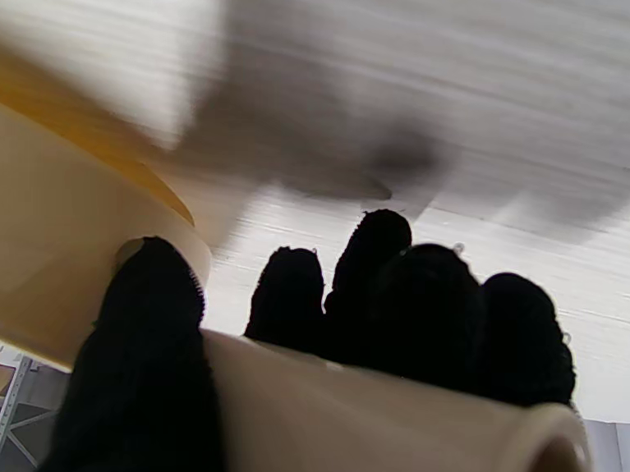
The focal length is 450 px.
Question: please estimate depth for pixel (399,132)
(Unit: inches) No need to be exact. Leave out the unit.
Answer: 4

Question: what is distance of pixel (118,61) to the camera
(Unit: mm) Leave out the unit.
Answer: 99

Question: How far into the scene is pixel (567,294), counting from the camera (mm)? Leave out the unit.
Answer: 166

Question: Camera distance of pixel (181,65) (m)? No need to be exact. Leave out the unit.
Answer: 0.10

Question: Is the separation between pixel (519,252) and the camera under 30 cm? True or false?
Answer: true

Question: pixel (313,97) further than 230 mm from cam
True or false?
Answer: false

